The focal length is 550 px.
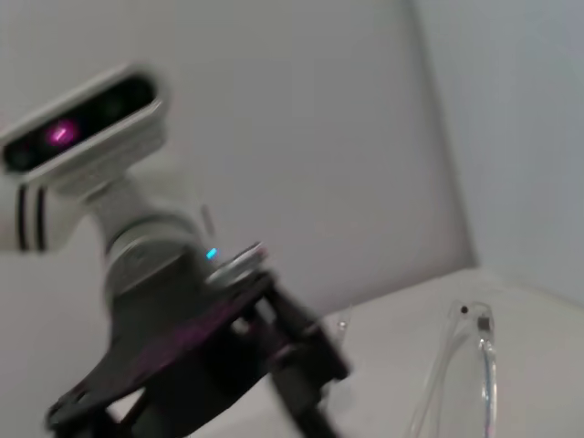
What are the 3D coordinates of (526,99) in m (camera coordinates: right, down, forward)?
(0.246, -0.131, 0.602)

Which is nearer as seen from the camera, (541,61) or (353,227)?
(541,61)

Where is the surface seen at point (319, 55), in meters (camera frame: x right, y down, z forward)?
(0.029, -0.220, 0.739)

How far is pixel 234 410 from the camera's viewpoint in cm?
60.6

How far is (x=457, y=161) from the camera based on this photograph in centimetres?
78.7

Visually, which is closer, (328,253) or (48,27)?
(48,27)

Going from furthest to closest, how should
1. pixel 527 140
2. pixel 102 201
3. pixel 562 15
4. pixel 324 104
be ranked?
1. pixel 324 104
2. pixel 527 140
3. pixel 562 15
4. pixel 102 201

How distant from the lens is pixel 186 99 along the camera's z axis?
0.708 m

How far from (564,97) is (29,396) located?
731mm

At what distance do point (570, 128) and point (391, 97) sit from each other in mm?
273

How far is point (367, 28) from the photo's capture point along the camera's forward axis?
74.8cm

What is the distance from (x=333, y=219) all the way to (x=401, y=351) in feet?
0.718

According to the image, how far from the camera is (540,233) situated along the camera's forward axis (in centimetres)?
66.2

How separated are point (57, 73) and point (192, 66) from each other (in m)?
0.159

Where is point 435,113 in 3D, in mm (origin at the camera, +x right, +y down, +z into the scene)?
(196, -152, 791)

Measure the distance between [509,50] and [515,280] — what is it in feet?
1.027

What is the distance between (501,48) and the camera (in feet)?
2.006

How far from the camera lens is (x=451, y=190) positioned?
819mm

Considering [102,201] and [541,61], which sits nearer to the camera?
[102,201]

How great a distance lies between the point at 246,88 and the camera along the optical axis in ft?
2.377

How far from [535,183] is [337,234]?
27.2 centimetres

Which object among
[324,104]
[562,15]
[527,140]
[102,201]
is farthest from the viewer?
[324,104]

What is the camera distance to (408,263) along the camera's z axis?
825mm
